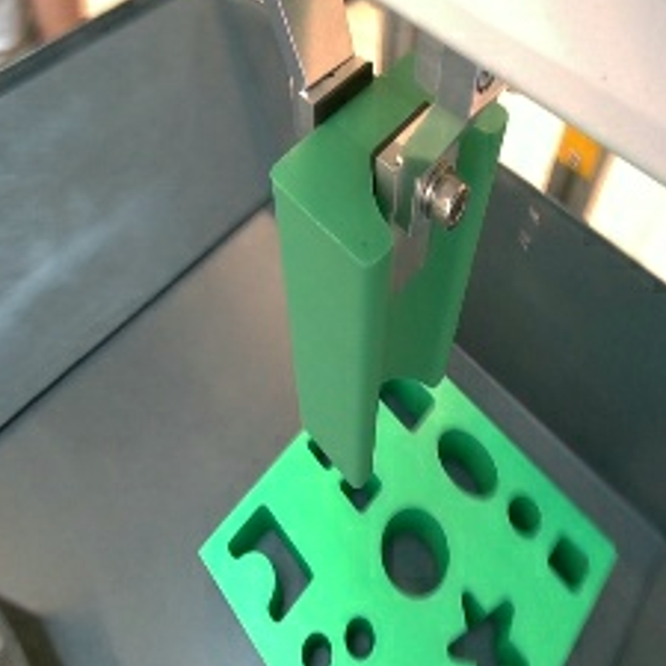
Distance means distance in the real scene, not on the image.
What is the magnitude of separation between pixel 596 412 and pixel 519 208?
15.1 centimetres

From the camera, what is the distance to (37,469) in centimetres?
43.6

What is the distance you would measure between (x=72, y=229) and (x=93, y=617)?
1.016ft

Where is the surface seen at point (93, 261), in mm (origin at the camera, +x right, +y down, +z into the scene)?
(-269, -60, 519)

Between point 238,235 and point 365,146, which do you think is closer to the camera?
point 365,146

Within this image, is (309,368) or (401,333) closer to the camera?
(309,368)

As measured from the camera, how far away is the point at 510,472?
37.4cm

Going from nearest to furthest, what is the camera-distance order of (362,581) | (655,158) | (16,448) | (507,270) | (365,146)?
(655,158) < (365,146) < (362,581) < (507,270) < (16,448)

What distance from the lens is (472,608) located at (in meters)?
0.339

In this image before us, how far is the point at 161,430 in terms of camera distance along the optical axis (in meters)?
0.452

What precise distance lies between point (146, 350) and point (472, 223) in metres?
0.430

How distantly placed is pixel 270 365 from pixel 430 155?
1.284 ft

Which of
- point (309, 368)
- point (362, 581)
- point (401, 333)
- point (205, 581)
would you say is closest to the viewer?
point (309, 368)

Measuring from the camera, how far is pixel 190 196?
557mm

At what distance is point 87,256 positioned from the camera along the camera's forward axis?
1.699 ft

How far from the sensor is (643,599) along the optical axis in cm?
37.5

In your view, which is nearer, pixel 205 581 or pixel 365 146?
pixel 365 146

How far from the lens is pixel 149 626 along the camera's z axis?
37.5 cm

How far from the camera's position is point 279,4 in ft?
0.363

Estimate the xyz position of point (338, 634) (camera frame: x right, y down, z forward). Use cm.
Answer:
(0.4, 16.1, 32.5)

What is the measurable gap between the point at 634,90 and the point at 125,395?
48.6 cm

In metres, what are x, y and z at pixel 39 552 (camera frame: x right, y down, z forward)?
(-0.257, 0.144, 0.402)

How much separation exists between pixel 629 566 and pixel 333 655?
26.3 cm
